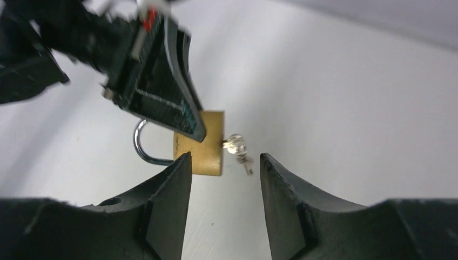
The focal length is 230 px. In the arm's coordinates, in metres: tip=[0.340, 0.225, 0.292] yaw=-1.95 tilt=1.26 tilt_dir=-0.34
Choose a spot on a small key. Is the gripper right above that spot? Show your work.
Small key: at (234, 144)
Where the gripper would land: (249, 197)
Gap right in the picture ~ -0.002 m
Gap up in the picture ~ 0.032 m
Picture right, in the arm's axes = (cos(yaw), sin(yaw)) = (cos(-1.95), sin(-1.95)) = (-0.370, -0.929)
Picture up, in the arm's axes = (-sin(yaw), cos(yaw)) = (0.929, -0.370)
Move = gap right * picture right + gap up * picture up = -0.002 * (-0.370, -0.929) + 0.032 * (0.929, -0.370) = (0.030, -0.010) m
New position = tip + move = (0.340, 0.225) + (0.030, -0.010) = (0.370, 0.215) m
Distance to move = sqrt(0.030**2 + (-0.010)**2) = 0.032 m
Lined up (within 0.02 m)? 0.032 >= 0.02, so no
